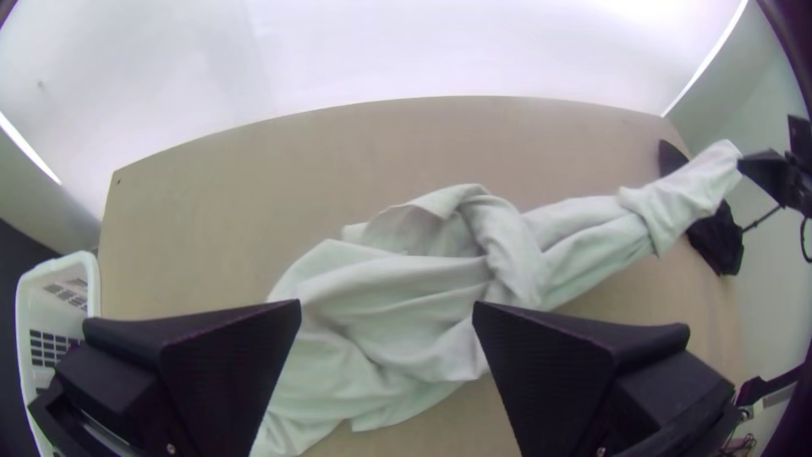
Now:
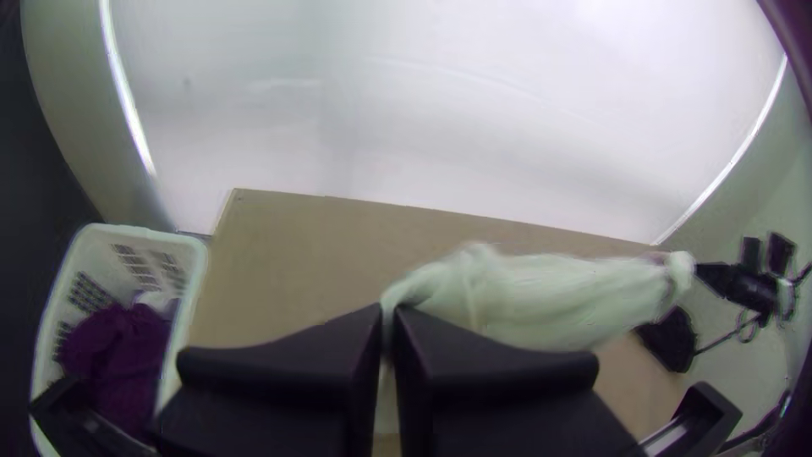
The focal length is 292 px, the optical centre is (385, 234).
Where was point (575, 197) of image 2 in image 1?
[531, 40]
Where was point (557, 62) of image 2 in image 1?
out of view
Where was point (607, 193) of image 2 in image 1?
[573, 30]
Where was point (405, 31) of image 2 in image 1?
out of view
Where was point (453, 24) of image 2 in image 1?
out of view
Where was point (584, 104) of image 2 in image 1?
out of view
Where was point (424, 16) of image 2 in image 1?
out of view
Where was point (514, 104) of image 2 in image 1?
out of view
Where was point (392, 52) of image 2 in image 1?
out of view
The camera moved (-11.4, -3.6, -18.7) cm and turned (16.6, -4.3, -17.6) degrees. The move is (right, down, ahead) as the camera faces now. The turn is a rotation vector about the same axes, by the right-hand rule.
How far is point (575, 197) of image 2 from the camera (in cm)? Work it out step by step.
Match in image 1: (531, 40)
Lens distortion: too large to triangulate
Depth by eye ≈ 62.0 cm
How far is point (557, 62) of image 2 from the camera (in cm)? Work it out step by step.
Match in image 1: out of view, so can't triangulate
Depth by eye ≈ 38.3 cm
